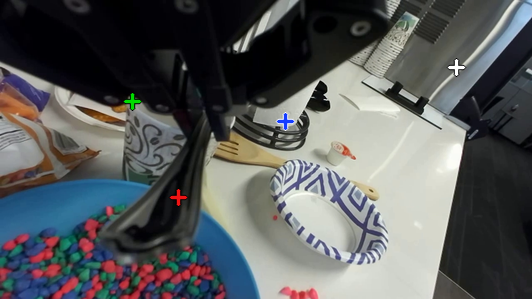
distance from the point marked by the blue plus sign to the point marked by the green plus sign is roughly 0.276 m
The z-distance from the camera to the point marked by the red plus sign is 0.118 m.
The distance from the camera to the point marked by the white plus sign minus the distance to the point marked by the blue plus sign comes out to 0.673 m.
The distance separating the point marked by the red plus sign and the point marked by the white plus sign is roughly 1.305 m.
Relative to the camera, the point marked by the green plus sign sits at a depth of 0.219 m.
